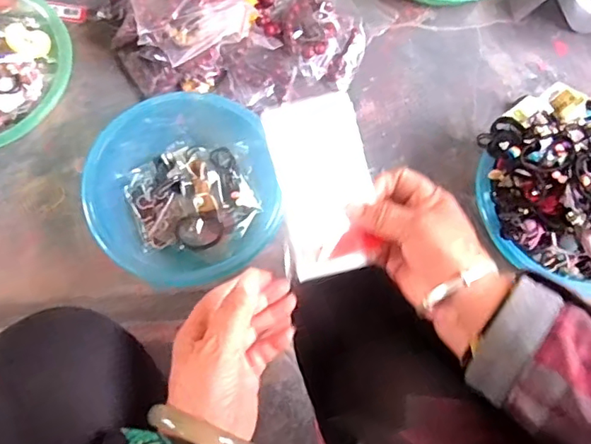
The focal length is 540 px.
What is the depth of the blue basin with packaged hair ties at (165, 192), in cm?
63.8
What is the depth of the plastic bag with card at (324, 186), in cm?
40.2
